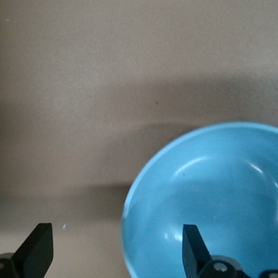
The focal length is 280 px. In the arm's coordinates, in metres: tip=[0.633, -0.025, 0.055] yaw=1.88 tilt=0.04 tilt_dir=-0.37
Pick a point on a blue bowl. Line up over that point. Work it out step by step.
Blue bowl: at (241, 209)
Going straight down, the gripper lands at: (118, 237)
Offset right in the picture ≈ 0.088 m
Offset up in the picture ≈ 0.003 m
Picture right, in the arm's axes = (cos(yaw), sin(yaw)) = (cos(1.88), sin(1.88)) = (-0.304, 0.953)
Picture up, in the arm's axes = (-sin(yaw), cos(yaw)) = (-0.953, -0.304)
Move = offset right * picture right + offset up * picture up = 0.088 * (-0.304, 0.953) + 0.003 * (-0.953, -0.304) = (-0.030, 0.083) m
Target = tip + move = (0.633, -0.025) + (-0.030, 0.083) = (0.603, 0.058) m
Distance to move = sqrt((-0.030)^2 + 0.083^2) = 0.088 m
Lined up already (within 0.02 m)? 0.088 >= 0.02, so no
